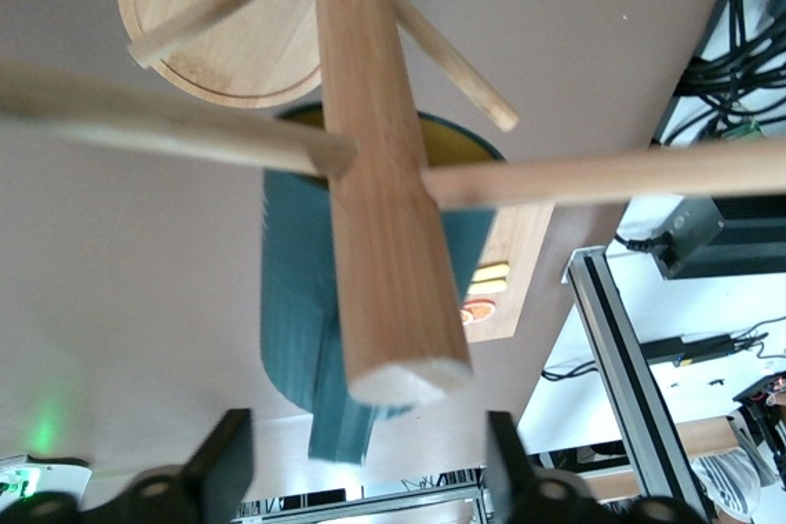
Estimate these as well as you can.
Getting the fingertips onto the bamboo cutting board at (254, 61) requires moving 8.8 cm left, 17.1 cm up and 20.8 cm forward.
